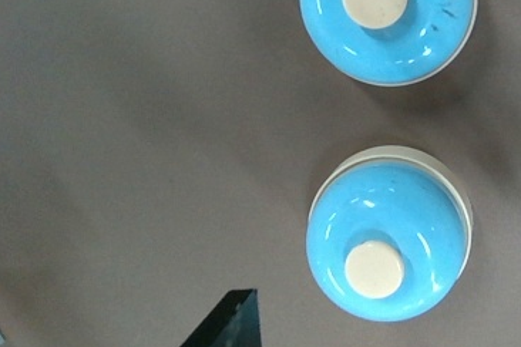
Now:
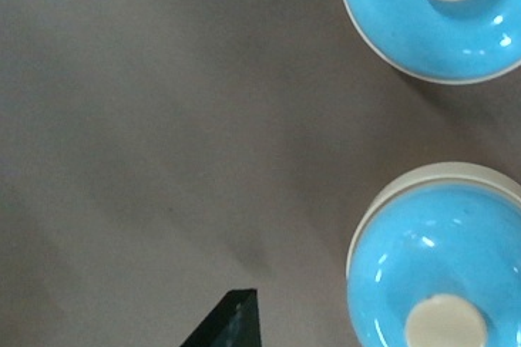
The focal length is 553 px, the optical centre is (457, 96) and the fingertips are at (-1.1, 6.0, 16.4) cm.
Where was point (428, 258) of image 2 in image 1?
[365, 215]
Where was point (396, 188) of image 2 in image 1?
[349, 163]
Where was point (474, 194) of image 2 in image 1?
[404, 170]
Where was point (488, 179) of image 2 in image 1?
[416, 159]
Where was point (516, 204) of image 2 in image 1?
[435, 177]
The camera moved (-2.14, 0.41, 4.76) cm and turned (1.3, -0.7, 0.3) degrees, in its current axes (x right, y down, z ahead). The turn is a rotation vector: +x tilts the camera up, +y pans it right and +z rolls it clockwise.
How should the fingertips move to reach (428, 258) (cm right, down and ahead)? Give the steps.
Match in image 1: (365, 215)
Lens distortion: small
With the camera's turn undone = (365, 215) rotated by (-1.3, 0.7, -0.3) degrees = (372, 228)
Shift in x = 372 - 428 = -56 px
Pixels from centre = 372 - 457 = -85 px
Depth = (focal length * move right - pixels from centre * move ahead) / shift = (553 * (-2.14) - (-85) * 4.76) / (-56) = (-1183.42 - (-404.6)) / (-56) = -778.82 / (-56) = 13.9 cm
Right of the camera = (x - centre x) * depth / focal length = (428 - 457) * 13.9 / 553 = -0.7 cm
Down from the camera = (y - centre y) * depth / focal length = (258 - 96) * 13.9 / 553 = 4.1 cm
Offset = (right, down, depth) - fingertips = (-0.7, 4.1, 13.9) - (-1.1, 6.0, 16.4) = (0.4, -1.9, -2.5) cm
Between the fingers? no
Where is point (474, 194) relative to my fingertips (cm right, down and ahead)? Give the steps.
Match in image 1: (404, 170)
Lens distortion: small
With the camera's turn undone = (404, 170) rotated by (-1.3, 0.7, -0.3) degrees = (411, 183)
Shift in x = 411 - 474 = -63 px
Pixels from centre = 411 - 457 = -46 px
Depth = (focal length * move right - pixels from centre * move ahead) / shift = (553 * (-2.14) - (-46) * 4.76) / (-63) = (-1183.42 - (-218.96)) / (-63) = -964.46 / (-63) = 15.3 cm
Right of the camera = (x - centre x) * depth / focal length = (474 - 457) * 15.3 / 553 = 0.5 cm
Down from the camera = (y - centre y) * depth / focal length = (194 - 96) * 15.3 / 553 = 2.7 cm
Offset = (right, down, depth) - fingertips = (0.5, 2.7, 15.3) - (-1.1, 6.0, 16.4) = (1.6, -3.3, -1.1) cm
Between the fingers? no
